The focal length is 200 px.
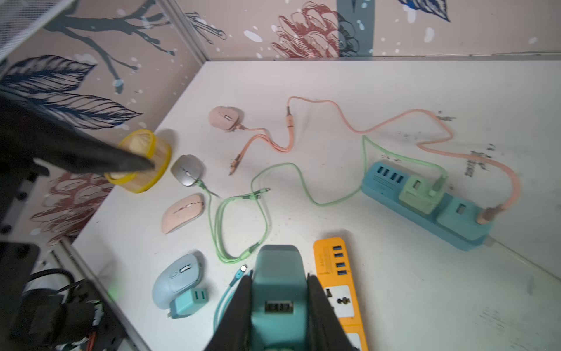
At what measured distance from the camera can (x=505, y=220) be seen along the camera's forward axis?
0.27 metres

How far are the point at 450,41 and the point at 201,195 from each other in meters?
0.64

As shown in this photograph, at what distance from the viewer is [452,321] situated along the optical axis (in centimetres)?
24.3

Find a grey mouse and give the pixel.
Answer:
(187, 170)

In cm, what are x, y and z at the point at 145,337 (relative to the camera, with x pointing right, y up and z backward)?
(-25.0, -28.6, -36.6)

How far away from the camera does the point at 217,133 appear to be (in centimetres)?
55.3

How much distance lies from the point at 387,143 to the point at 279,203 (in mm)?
233

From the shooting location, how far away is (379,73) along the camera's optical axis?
17.81 inches

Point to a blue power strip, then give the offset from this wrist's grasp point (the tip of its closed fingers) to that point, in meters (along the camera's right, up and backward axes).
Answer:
[409,211], offset (0.189, -0.001, -0.191)

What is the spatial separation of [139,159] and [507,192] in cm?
44.3

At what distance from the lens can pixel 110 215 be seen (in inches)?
21.84

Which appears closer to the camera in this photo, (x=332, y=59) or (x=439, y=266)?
(x=439, y=266)

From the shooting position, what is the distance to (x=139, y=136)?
21.21 inches

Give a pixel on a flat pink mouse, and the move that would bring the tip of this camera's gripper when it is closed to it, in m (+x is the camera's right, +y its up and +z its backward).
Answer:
[182, 213], offset (-0.218, -0.032, -0.348)

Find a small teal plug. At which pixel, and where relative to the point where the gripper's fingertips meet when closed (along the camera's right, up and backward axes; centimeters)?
(190,302), offset (-14.8, -14.8, -23.0)

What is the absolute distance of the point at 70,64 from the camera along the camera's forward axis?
1.693ft

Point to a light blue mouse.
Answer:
[178,283]

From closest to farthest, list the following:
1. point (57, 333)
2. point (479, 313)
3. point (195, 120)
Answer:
point (479, 313) < point (57, 333) < point (195, 120)

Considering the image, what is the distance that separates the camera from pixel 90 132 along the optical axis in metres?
0.58

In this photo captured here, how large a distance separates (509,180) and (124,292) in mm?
724

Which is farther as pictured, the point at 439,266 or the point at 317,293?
the point at 439,266

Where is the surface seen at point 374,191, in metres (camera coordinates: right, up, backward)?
(0.152, -0.027, -0.312)
